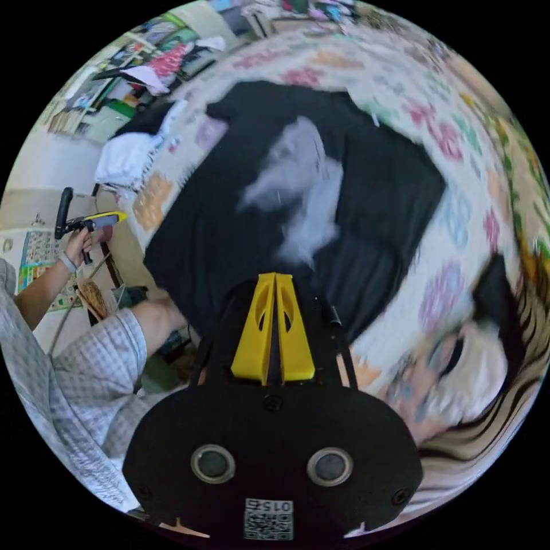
Find the distance between the surface at (282, 268) and the camera. Use cm. Tell me briefly.
The depth is 23.8 cm.

What's the range from the camera to the surface at (288, 268), in cm? Tell me briefly.
Approximately 23.8 cm.

Distance of the surface at (282, 268) relative to the surface at (288, 268), in cm? Tell me briefly.
Looks like 0.9 cm.

